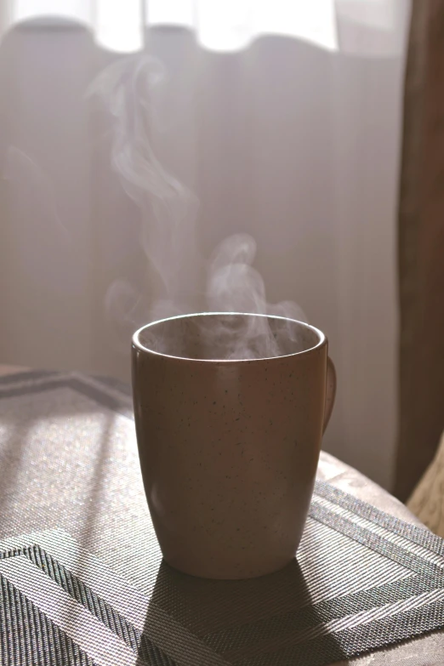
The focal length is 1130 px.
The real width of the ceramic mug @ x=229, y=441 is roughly 78 mm.
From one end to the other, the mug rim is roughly 84 mm.
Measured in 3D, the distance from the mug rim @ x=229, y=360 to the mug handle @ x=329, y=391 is 59 mm.
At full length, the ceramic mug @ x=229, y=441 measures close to 111 mm.
